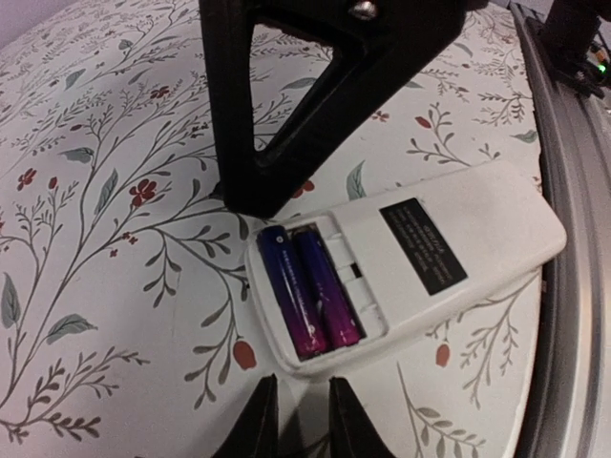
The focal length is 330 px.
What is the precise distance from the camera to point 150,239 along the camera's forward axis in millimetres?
129

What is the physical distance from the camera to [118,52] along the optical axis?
23.5 centimetres

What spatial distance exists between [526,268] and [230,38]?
0.129 metres

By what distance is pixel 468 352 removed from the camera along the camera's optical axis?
4.06 inches

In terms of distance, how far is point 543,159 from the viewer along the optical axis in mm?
163

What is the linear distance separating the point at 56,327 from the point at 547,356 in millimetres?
205

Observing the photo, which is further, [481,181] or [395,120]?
[395,120]

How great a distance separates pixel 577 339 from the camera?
101 millimetres

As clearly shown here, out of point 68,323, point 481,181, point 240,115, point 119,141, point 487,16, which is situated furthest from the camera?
point 487,16

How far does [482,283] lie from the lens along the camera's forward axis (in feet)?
0.335

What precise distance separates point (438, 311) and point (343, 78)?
77mm

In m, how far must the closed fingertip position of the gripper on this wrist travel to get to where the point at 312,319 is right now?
0.023

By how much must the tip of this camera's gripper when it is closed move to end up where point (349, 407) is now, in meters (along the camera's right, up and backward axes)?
(0.012, 0.005, 0.021)

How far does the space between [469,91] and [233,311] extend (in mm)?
208

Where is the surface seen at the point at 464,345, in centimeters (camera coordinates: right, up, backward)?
(6.0, -4.5, -10.5)

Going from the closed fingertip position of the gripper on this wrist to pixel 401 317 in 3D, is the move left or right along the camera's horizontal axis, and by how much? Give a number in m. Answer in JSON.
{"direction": "right", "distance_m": 0.030}

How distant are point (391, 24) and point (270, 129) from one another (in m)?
0.108

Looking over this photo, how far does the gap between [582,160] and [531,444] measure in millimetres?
185

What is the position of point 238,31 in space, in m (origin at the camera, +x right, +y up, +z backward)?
(-0.015, 0.045, -0.066)

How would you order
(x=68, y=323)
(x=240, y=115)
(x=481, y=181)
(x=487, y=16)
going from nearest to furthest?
(x=240, y=115) < (x=68, y=323) < (x=481, y=181) < (x=487, y=16)

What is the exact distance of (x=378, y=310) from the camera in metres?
0.098

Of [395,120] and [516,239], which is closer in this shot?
[516,239]

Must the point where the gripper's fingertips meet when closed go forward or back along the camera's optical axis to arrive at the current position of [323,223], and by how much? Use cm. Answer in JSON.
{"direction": "forward", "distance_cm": 2.2}

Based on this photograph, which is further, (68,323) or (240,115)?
(68,323)

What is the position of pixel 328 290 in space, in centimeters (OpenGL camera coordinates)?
(0.8, -2.1, -10.1)

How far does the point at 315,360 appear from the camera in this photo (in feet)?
0.302

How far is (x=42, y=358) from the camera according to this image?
0.097m
